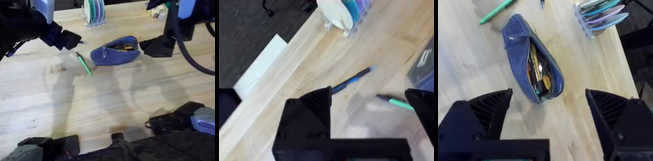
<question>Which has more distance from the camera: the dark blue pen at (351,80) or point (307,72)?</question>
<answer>point (307,72)</answer>
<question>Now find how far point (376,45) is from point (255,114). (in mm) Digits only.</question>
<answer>409</answer>
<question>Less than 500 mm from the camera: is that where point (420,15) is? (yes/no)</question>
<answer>Yes.</answer>
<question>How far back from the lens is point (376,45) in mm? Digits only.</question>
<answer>413</answer>
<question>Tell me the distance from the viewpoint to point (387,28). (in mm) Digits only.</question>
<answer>412</answer>
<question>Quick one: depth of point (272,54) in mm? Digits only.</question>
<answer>887</answer>
